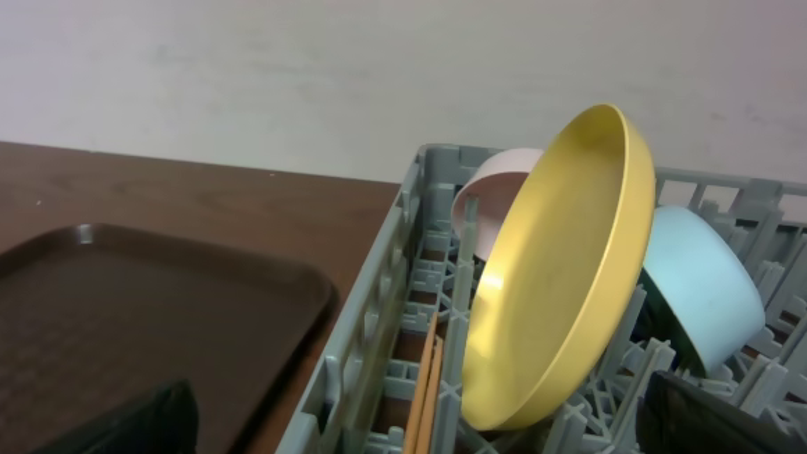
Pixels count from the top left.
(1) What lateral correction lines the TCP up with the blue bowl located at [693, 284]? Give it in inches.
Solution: right by 6.5 in
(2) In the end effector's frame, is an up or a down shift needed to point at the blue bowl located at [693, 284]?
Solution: down
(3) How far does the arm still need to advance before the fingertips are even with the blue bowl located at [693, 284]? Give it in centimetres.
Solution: 16.1 cm
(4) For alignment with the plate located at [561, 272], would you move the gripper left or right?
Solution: right
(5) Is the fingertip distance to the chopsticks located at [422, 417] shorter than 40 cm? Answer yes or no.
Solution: yes
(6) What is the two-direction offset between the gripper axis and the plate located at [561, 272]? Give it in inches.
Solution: right by 3.5 in / down by 2.2 in
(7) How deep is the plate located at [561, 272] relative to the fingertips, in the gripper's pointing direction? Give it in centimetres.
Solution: 17.1 cm
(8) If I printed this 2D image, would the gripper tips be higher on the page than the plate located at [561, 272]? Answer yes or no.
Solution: no
